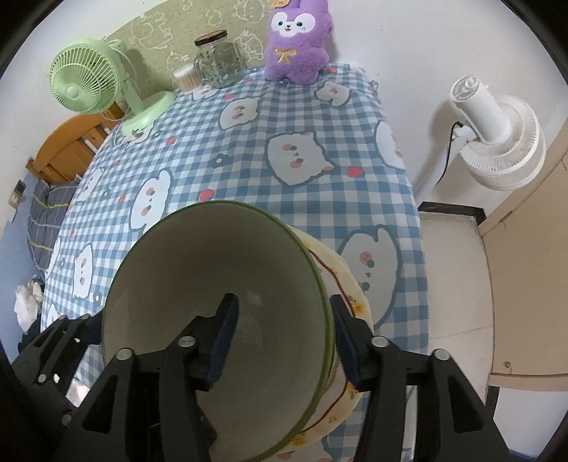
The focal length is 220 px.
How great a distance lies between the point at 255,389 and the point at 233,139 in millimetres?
321

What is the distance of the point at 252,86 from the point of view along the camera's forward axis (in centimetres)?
37.2

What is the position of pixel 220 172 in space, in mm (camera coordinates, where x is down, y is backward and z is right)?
(-99, -282, -85)

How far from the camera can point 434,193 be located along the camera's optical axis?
827mm

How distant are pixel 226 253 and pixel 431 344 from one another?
3.428 feet

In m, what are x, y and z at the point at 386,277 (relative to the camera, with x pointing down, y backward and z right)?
(0.033, -0.198, 0.104)

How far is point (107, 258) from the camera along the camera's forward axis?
0.259 metres

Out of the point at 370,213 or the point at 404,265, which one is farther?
the point at 370,213

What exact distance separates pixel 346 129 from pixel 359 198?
0.424 feet

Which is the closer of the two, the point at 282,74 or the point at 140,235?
the point at 140,235

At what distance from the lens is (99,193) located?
0.330m

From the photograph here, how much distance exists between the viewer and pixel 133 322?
10.2 cm

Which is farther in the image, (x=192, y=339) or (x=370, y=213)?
(x=370, y=213)

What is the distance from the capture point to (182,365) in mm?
60

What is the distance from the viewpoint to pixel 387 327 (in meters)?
0.180

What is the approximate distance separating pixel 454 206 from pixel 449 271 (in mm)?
344

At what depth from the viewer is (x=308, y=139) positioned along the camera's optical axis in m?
0.283
